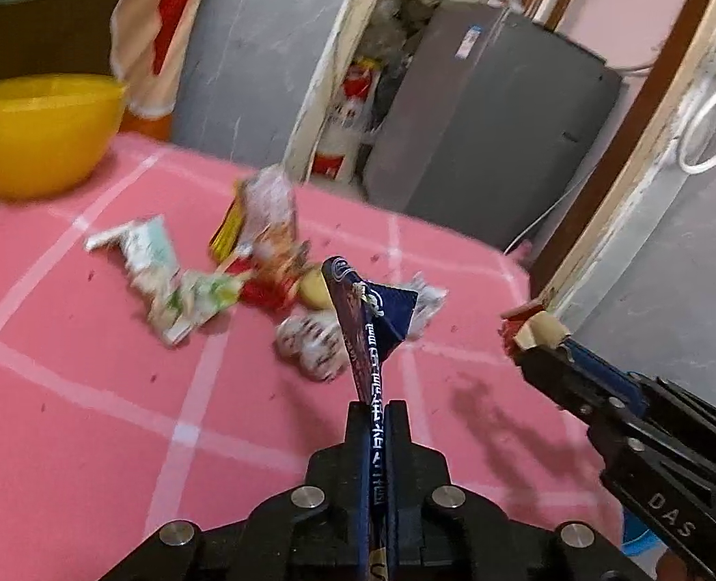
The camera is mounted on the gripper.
Estimate depth: the yellow plastic bowl. Write skip for anything that's not in the picture.
19.1 centimetres

Roughly how far is the dark blue foil snack bag @ 369,351 from the spot at pixel 172,370 in the actual scene? Write skip for anything that's not in the picture.
11.6 centimetres

Does this frame include the grey cabinet? Answer yes or no.
Yes

Work out how far the green-and-white crumpled wrapper is from the camera's viewpoint. Write skip for anything that's not in the picture.
21.1 centimetres

